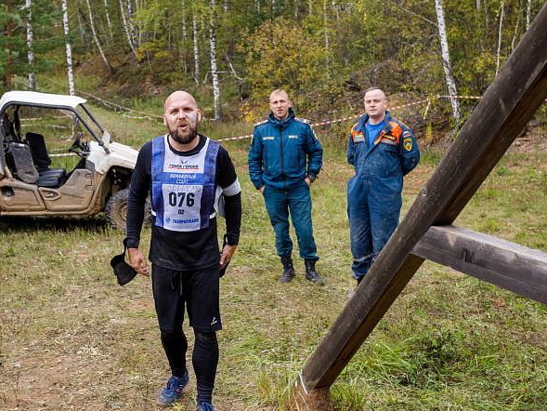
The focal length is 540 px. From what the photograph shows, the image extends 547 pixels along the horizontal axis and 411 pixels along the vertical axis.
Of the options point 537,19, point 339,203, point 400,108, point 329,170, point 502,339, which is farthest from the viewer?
point 400,108

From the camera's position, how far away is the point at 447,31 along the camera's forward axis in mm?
14409

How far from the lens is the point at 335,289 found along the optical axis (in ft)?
18.7

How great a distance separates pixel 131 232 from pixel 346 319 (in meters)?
1.53

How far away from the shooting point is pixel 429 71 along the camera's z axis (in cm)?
1456

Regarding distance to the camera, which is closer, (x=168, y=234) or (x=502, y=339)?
(x=168, y=234)

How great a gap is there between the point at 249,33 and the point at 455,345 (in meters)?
20.9

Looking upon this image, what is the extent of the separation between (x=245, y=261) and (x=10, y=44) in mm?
13973

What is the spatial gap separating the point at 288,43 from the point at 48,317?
1371 cm

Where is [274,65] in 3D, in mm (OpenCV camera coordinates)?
(29, -4511, 17341)

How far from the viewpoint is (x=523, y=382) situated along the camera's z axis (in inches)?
129

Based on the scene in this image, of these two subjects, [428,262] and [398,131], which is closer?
[398,131]

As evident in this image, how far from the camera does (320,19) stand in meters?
18.2

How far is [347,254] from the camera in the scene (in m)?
6.90

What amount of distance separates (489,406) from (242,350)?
1834 millimetres

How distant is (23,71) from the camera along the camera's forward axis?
1592cm

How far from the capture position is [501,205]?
885 cm

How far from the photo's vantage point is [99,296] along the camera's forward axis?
5516 mm

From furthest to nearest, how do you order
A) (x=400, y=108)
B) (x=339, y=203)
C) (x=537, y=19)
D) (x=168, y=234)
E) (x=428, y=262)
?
(x=400, y=108) > (x=339, y=203) > (x=428, y=262) > (x=168, y=234) > (x=537, y=19)

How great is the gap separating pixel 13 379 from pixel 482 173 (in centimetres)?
349

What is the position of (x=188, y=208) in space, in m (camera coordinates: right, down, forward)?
(-0.50, 0.02, 3.14)

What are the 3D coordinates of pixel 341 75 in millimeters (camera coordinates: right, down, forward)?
(2180, -4170, 17345)

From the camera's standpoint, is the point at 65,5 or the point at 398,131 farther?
the point at 65,5
